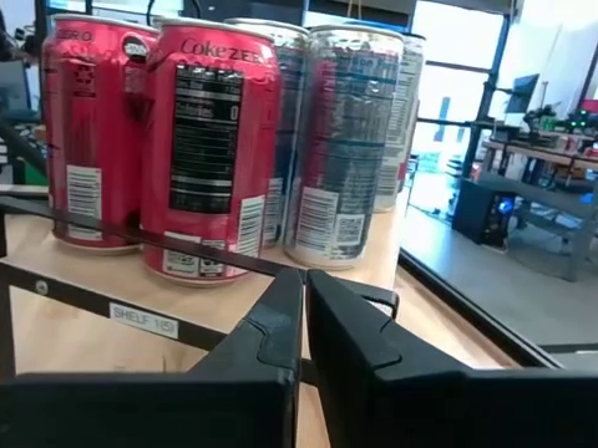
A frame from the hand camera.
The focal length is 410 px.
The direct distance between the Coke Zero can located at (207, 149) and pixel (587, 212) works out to 3.59 meters.
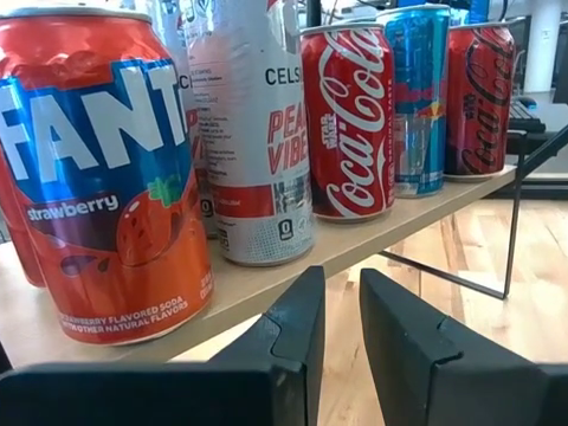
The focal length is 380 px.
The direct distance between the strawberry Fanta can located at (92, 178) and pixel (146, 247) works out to 0.03 meters.
